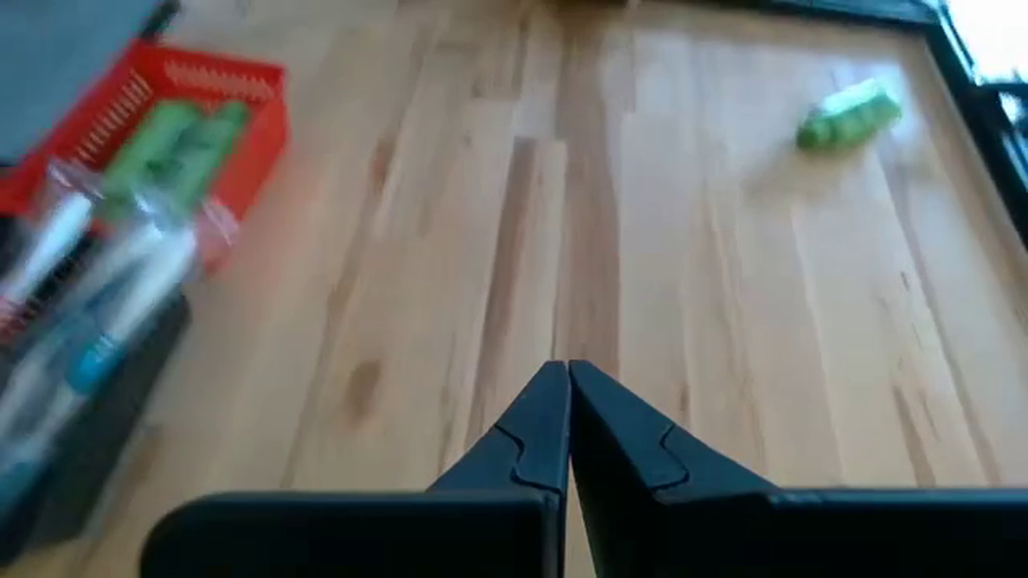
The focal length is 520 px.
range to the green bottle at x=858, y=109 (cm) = 43.4
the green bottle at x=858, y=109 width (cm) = 4.6
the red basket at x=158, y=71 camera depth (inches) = 14.5
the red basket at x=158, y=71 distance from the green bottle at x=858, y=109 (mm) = 548
